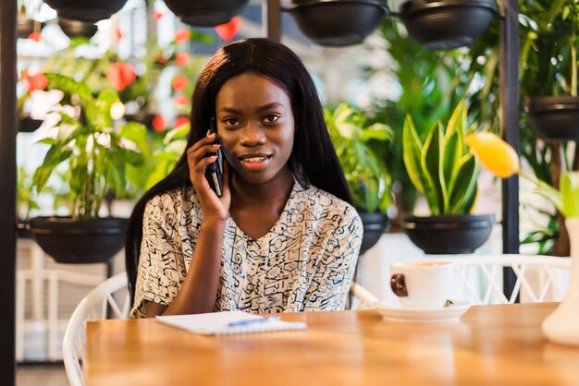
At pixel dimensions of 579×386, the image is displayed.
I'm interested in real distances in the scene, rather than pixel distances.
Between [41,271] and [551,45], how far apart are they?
9.23ft

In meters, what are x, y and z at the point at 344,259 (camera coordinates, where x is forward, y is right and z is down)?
(1.81, 0.12, 0.14)

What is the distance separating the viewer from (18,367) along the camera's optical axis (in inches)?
166

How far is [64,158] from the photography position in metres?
2.50

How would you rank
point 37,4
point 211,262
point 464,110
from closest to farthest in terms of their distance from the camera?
point 211,262 → point 464,110 → point 37,4

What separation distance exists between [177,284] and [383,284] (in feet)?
7.05

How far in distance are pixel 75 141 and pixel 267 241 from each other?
0.99 m

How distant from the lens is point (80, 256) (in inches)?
94.0

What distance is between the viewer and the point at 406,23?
2.51 m

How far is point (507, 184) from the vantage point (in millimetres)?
2568

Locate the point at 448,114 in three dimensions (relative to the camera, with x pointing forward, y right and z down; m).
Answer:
(3.65, 0.69, -0.34)

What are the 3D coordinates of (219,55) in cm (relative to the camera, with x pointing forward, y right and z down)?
(186, -15, -30)

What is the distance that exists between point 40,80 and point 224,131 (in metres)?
1.85

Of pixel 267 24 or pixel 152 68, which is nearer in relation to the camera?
pixel 267 24

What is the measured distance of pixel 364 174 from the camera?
2729mm

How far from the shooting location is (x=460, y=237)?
2.55m

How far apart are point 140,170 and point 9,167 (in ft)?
2.22

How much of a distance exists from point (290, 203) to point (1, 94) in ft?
2.90

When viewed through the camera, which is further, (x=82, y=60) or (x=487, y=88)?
(x=82, y=60)

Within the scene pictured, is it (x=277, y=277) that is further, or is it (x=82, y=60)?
(x=82, y=60)

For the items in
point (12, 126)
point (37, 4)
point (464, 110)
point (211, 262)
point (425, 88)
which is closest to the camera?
point (211, 262)

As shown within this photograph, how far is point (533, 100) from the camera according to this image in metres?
2.54

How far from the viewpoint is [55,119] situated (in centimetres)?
541
